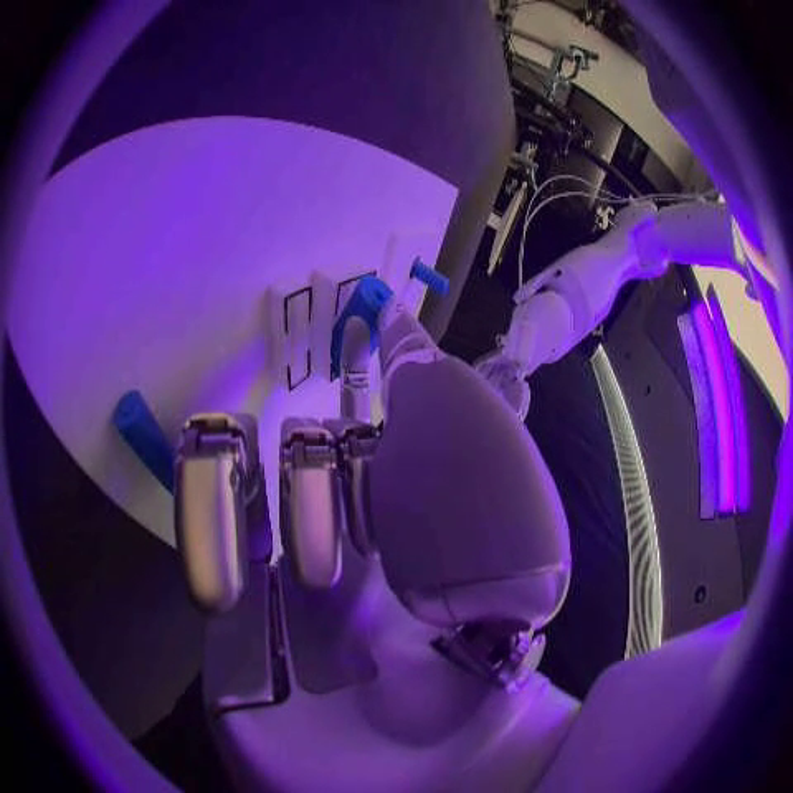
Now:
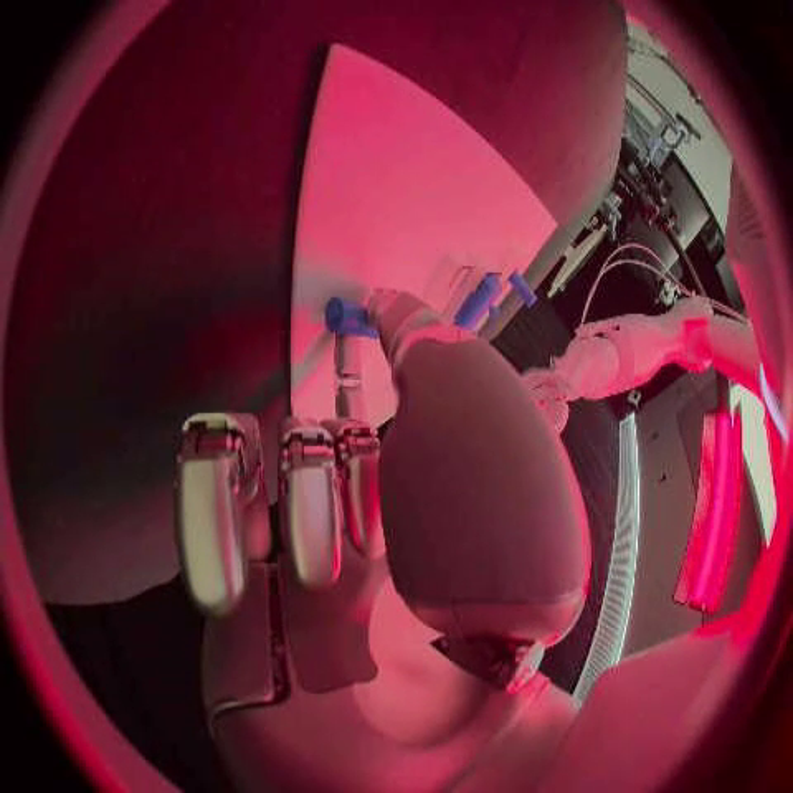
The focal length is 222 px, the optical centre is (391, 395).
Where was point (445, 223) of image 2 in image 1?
[231, 258]
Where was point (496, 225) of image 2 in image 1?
[343, 216]
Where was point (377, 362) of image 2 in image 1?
hidden
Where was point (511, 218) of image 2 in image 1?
[368, 198]
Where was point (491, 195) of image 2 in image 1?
[302, 181]
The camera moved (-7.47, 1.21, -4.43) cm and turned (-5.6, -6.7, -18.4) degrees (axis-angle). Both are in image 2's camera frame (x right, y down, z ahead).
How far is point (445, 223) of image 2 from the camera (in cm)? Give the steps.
Same point in image 1: (231, 258)
Lens distortion: too large to triangulate
Estimated depth ≈ 12.0 cm
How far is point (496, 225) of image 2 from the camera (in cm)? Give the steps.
Same point in image 1: (343, 216)
Lens distortion: too large to triangulate
Estimated depth ≈ 15.7 cm
